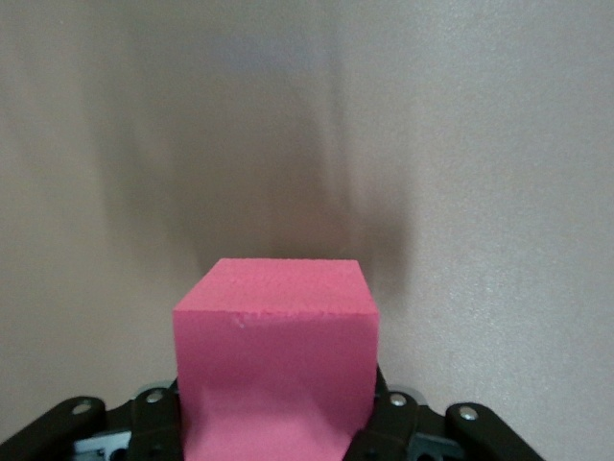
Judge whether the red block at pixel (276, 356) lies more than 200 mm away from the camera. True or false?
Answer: false
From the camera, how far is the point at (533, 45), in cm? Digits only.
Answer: 13.9
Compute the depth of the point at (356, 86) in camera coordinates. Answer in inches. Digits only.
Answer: 6.0
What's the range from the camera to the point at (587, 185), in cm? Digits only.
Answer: 14.6
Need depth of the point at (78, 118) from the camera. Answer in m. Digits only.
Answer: 0.178
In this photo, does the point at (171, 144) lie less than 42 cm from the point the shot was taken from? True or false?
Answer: true
